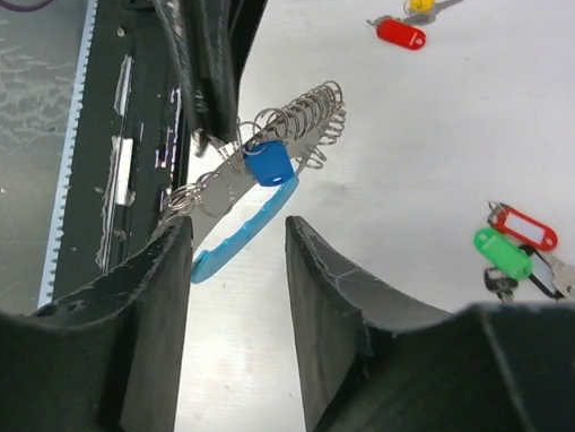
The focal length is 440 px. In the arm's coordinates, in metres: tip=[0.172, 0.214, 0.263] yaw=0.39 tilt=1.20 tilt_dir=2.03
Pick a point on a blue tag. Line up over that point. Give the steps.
Blue tag: at (269, 158)
Spot straight below the gripper: (292, 279)
Error right in the image ~ 0.005 m (measured parallel to the ground, though from here the point appears left of the landing spot)
Error up in the image ~ 0.039 m
Image right, in the arm's axes = (cos(yaw), sin(yaw)) = (cos(0.39), sin(0.39)) = (0.925, 0.380)
Image up, in the arm's axes = (-sin(yaw), cos(yaw)) = (-0.380, 0.925)
Move = error right * image right + error up * image up = 0.005 * (0.925, 0.380) + 0.039 * (-0.380, 0.925) = (-0.010, 0.038) m
New position = tip + move = (0.172, 0.214) + (-0.010, 0.038) = (0.162, 0.252) m
Length of the move = sqrt((-0.010)**2 + 0.038**2) = 0.039 m
Lined up before moving (within 0.02 m)? 0.039 >= 0.02, so no
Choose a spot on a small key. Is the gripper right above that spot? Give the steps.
Small key: at (497, 281)
Spot straight below the gripper: (292, 279)
Error right in the image ~ 0.166 m
Error up in the image ~ -0.004 m
Image right, in the arm's axes = (cos(yaw), sin(yaw)) = (cos(0.39), sin(0.39)) = (0.925, 0.380)
Image up, in the arm's axes = (-sin(yaw), cos(yaw)) = (-0.380, 0.925)
Move = error right * image right + error up * image up = 0.166 * (0.925, 0.380) + (-0.004) * (-0.380, 0.925) = (0.155, 0.059) m
New position = tip + move = (0.172, 0.214) + (0.155, 0.059) = (0.327, 0.273) m
Length of the move = sqrt(0.155**2 + 0.059**2) = 0.166 m
Lined up (within 0.02 m)? 0.166 >= 0.02, so no
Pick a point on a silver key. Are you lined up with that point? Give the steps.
Silver key: at (569, 281)
Spot straight below the gripper: (292, 279)
Error right in the image ~ 0.218 m
Error up in the image ~ -0.005 m
Image right, in the arm's axes = (cos(yaw), sin(yaw)) = (cos(0.39), sin(0.39)) = (0.925, 0.380)
Image up, in the arm's axes = (-sin(yaw), cos(yaw)) = (-0.380, 0.925)
Move = error right * image right + error up * image up = 0.218 * (0.925, 0.380) + (-0.005) * (-0.380, 0.925) = (0.204, 0.078) m
New position = tip + move = (0.172, 0.214) + (0.204, 0.078) = (0.376, 0.292) m
Length of the move = sqrt(0.204**2 + 0.078**2) = 0.218 m
Lined up (within 0.02 m)? 0.218 >= 0.02, so no
